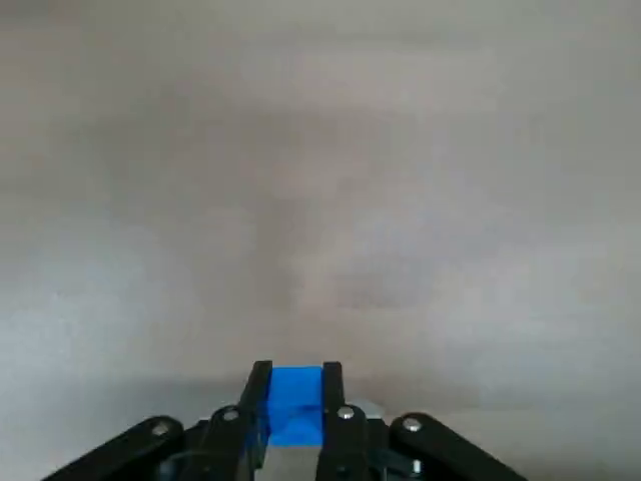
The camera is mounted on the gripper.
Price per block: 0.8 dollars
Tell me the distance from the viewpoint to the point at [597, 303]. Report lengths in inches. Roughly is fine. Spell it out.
eight inches
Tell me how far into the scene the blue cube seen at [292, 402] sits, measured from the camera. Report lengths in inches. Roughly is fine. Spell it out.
five inches
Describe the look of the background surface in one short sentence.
It is greyish-beige with soft, blurry patches of light and shadow.
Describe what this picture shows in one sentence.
A black robotic gripper holds a small blue block in front of a plain, blurry greyish surface.
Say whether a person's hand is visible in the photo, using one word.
No
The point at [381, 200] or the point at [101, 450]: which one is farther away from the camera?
the point at [381, 200]
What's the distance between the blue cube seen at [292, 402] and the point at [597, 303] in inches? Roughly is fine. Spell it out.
six inches
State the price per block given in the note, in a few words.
0.8 dollars
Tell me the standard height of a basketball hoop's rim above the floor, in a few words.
10 feet (about 3.05 metres)
